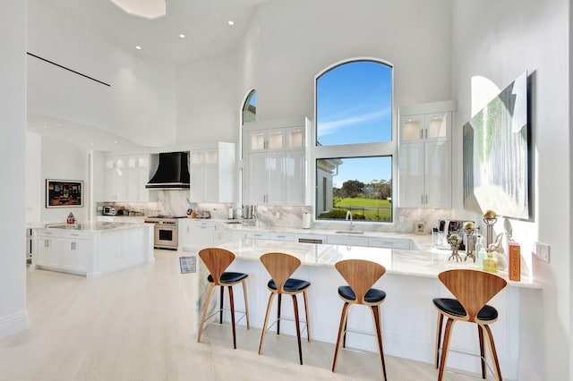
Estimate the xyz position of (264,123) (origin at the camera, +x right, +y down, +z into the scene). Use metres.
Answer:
(-0.41, -1.25, 5.25)

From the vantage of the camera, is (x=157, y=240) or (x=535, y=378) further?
(x=157, y=240)

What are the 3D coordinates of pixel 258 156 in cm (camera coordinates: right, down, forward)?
(-54, -66, 531)

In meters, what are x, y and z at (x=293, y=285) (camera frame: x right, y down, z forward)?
(0.06, 0.89, 2.61)

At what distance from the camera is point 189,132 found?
26.5ft

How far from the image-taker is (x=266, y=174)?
5258 millimetres

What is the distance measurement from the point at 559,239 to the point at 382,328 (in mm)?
1551

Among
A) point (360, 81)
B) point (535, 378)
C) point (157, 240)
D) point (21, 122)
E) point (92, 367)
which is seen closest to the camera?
point (535, 378)

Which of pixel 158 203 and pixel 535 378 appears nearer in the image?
pixel 535 378

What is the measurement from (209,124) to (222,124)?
1.47 feet

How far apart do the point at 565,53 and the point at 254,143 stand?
435 centimetres

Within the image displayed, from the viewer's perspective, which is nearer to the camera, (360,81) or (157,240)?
(360,81)

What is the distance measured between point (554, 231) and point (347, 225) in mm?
3340

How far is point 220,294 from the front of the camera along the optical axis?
322 centimetres

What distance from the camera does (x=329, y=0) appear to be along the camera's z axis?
518 cm

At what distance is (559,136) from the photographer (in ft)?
5.77

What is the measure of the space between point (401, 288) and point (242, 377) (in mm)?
1585

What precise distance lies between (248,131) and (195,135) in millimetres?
3184

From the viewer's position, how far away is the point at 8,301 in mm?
2949

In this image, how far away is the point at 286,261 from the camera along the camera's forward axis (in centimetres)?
247

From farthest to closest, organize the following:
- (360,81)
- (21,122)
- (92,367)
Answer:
(360,81) > (21,122) > (92,367)

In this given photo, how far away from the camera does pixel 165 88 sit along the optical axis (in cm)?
805

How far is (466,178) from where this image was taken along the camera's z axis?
3551 millimetres
